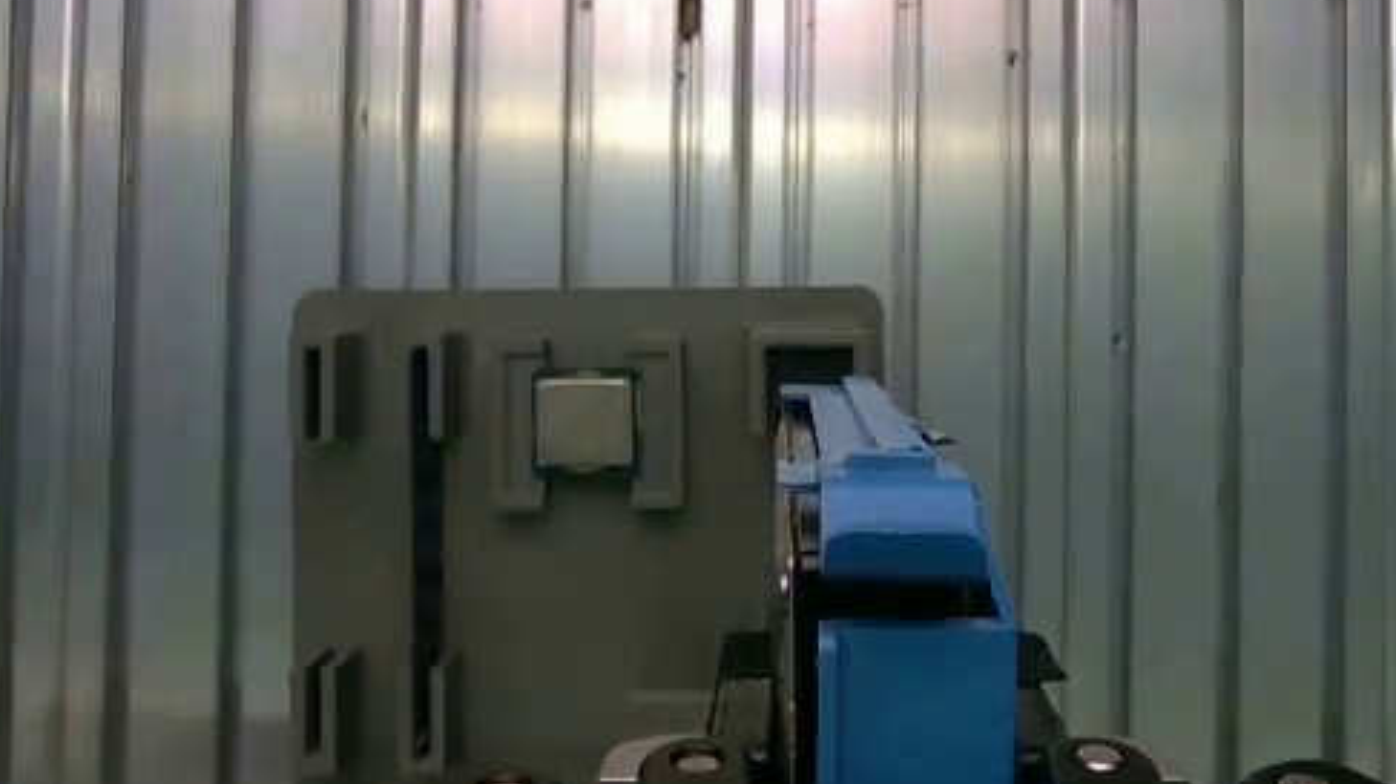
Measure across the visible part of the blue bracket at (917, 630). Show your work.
True span: about 2.1 cm
Endpoints: (821, 640), (1012, 621)
Span in the image = sqrt((1012 - 821)^2 + (640 - 621)^2) = 192 px
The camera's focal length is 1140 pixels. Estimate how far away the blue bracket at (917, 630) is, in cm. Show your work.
Depth = focal length * true span / span in the image = 1140 * 2.1 / 192 = 12.5 cm
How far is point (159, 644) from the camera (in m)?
0.400
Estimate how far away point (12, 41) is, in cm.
40.7
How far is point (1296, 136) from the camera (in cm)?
42.0
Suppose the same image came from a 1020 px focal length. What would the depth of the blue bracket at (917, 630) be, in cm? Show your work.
Depth = focal length * true span / span in the image = 1020 * 2.1 / 192 = 11.2 cm
